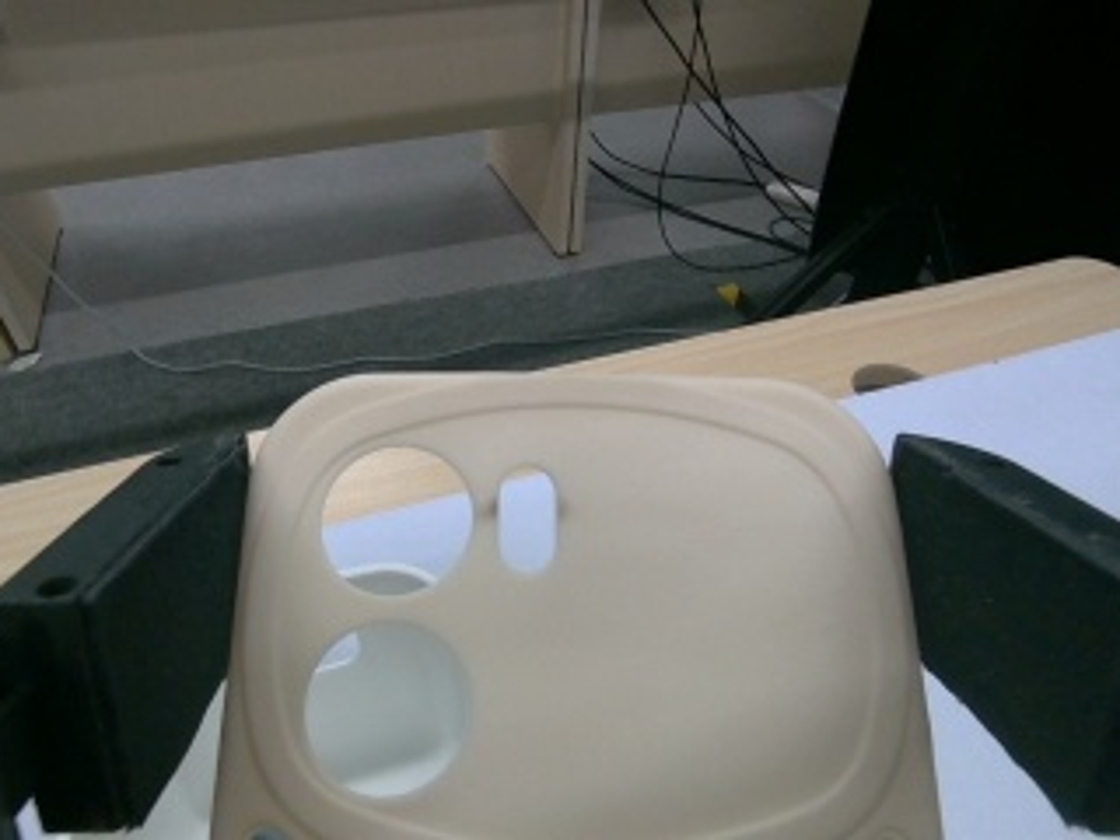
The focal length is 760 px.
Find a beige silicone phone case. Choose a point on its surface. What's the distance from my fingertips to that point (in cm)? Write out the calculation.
Where the fingertips would meet: pixel (568, 470), depth ~ 11.4 cm
Beige silicone phone case: pixel (656, 691), depth ~ 8.6 cm
Ahead = object depth - fingertip depth = 8.6 - 11.4 = -2.8 cm
Right of the fingertips ~ 0.8 cm
Down from the fingertips ~ 2.3 cm
Distance = sqrt(ahead**2 + right**2 + down**2) = sqrt((-2.8)**2 + 0.8**2 + 2.3**2) = 3.7 cm
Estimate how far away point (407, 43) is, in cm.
144.5
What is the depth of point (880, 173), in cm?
131.6
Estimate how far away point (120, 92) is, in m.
1.36
